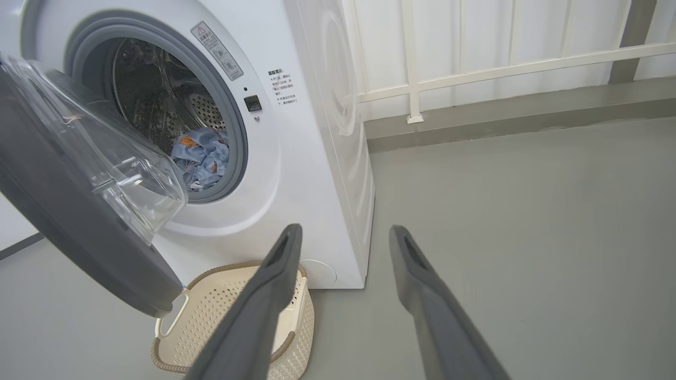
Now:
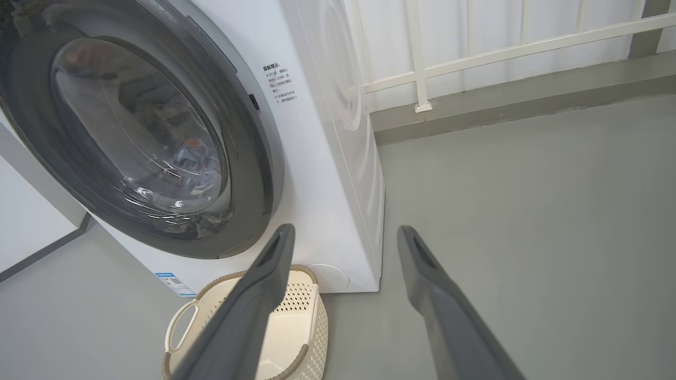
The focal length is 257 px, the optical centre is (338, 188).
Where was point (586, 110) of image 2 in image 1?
[567, 129]
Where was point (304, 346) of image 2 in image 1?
[291, 333]
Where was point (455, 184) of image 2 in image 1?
[441, 193]
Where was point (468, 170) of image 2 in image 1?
[454, 180]
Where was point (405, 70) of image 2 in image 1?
[399, 83]
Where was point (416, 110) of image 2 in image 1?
[408, 121]
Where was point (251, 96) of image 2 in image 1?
[255, 97]
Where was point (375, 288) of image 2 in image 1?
[361, 285]
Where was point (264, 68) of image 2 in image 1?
[269, 73]
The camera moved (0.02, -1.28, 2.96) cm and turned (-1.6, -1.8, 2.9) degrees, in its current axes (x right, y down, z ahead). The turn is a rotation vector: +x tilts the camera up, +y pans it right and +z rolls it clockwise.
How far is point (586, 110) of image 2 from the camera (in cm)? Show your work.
In image 1: (567, 129)
Lens distortion: too large to triangulate
Estimated depth ≈ 86.6 cm
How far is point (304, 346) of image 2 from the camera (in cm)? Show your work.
In image 1: (291, 333)
Lens distortion: small
With the camera's turn undone = (291, 333) rotated by (1.6, 1.8, -2.9) degrees = (307, 325)
Parallax in y = 325 - 346 = -21 px
Pixels from centre = 325 - 188 = 137 px
Depth = (focal length · move down - pixels from centre · move ahead) / parallax = (257 · (-1.28) - 137 · 2.96) / (-21) = (-328.96 - 405.52) / (-21) = -734.48 / (-21) = 35.0 cm
